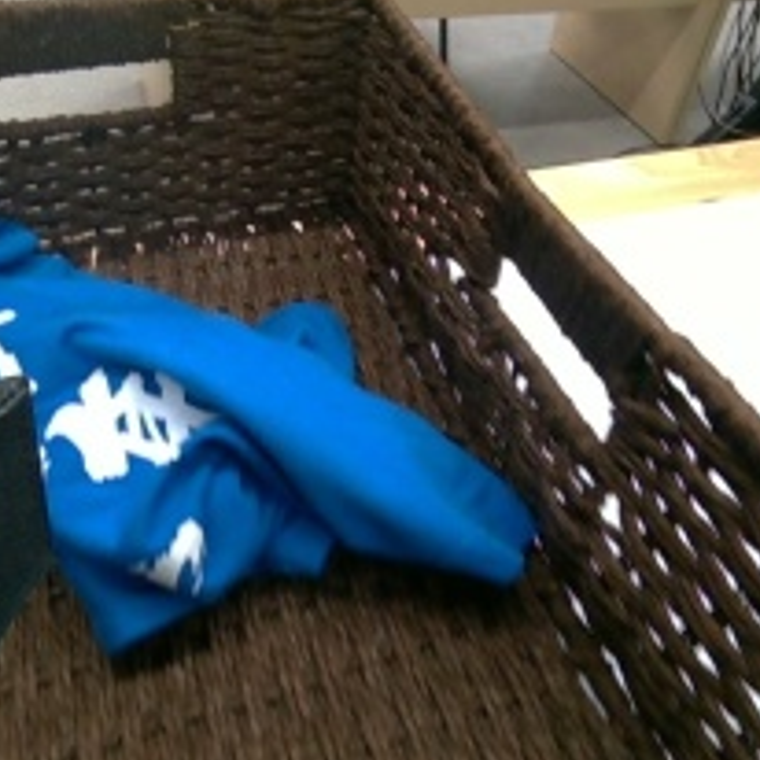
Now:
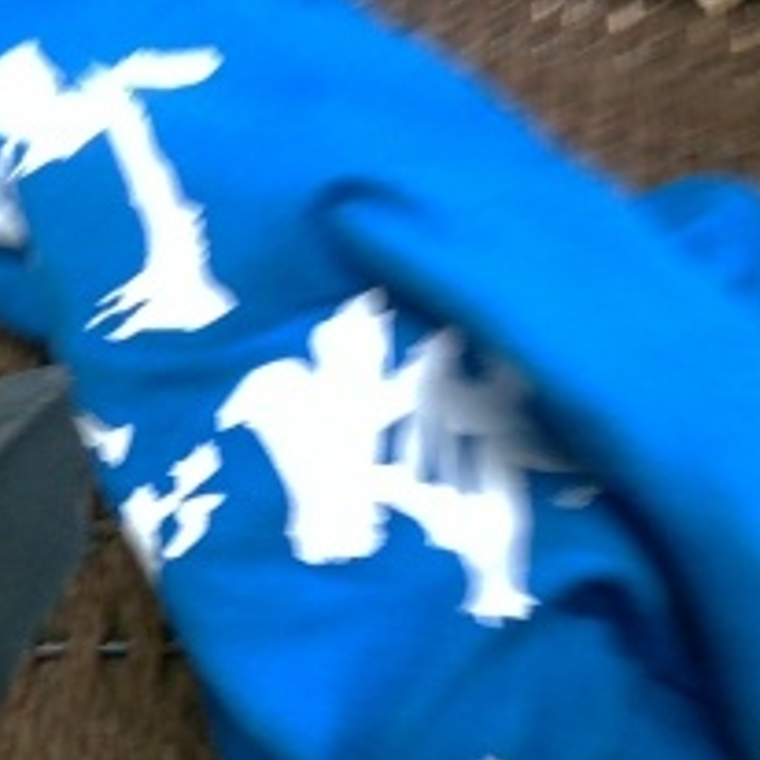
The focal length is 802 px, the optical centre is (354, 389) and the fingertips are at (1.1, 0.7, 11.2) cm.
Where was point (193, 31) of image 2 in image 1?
[3, 301]
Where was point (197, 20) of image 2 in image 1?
[4, 296]
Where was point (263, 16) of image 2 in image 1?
[33, 285]
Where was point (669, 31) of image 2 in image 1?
[276, 244]
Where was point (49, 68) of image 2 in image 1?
out of view
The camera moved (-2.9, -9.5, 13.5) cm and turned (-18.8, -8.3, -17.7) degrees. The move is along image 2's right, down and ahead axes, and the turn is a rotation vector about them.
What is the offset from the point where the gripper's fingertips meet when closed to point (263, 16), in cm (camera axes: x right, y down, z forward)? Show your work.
Same point in image 1: (33, 285)
Lens distortion: small
Corrected for the turn = (33, 285) rotated by (18.8, 8.3, 17.7) degrees = (222, -77)
Parallax in y = -77 - 16 = -93 px
Pixels from centre = -77 - 389 = -466 px
Depth = (focal length * move down - pixels from centre * move ahead) / parallax = (802 * (-9.5) - (-466) * 13.5) / (-93) = (-7619 - (-6291)) / (-93) = -1328 / (-93) = 14.3 cm
Right of the camera = (x - centre x) * depth / focal length = (263 - 354) * 14.3 / 802 = -1.6 cm
Down from the camera = (y - centre y) * depth / focal length = (16 - 389) * 14.3 / 802 = -6.7 cm
From the fingertips = (right, down, depth) - fingertips = (-1.6, -6.7, 14.3) - (1.1, 0.7, 11.2) = (-2.7, -7.4, 3.1) cm
If I closed now, would that point be between the fingertips? no
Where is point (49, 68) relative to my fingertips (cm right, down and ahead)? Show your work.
Same point in image 1: out of view, so can't triangulate
Depth by eye ~ 13.1 cm
Right of the camera = (x - centre x) * depth / focal length = (49 - 354) * 13.1 / 802 = -5.0 cm
Down from the camera = (y - centre y) * depth / focal length = (68 - 389) * 13.1 / 802 = -5.2 cm
From the fingertips = (right, down, depth) - fingertips = (-5.0, -5.2, 13.1) - (1.1, 0.7, 11.2) = (-6.1, -5.9, 1.9) cm
If I closed now, would that point be between the fingertips? no
